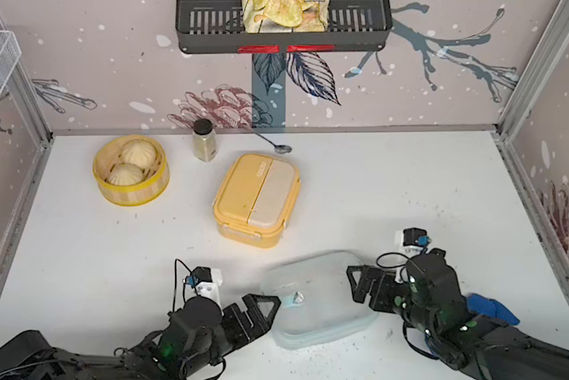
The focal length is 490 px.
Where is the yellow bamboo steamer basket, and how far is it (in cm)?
(128, 170), 108.0 cm
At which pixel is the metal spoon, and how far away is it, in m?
(281, 148), 1.184 m
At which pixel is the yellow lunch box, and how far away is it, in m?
(254, 203), 0.989 m
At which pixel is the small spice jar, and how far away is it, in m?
(204, 135), 1.112 m
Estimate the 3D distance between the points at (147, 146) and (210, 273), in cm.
42.1
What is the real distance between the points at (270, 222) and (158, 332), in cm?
33.7
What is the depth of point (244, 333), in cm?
75.7
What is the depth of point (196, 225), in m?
1.07
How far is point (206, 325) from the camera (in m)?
0.67
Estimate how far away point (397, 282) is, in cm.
79.8
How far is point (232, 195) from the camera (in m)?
1.01
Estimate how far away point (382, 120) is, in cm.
127.8
